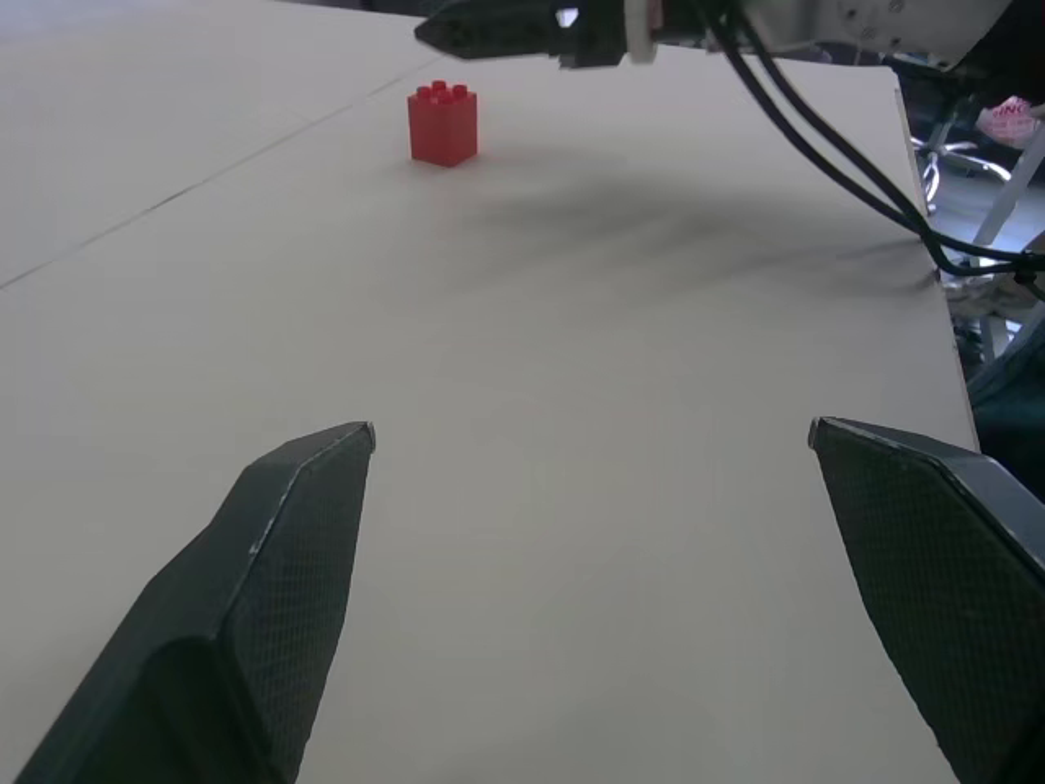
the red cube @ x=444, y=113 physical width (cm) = 4.0
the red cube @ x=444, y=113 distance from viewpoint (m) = 0.372
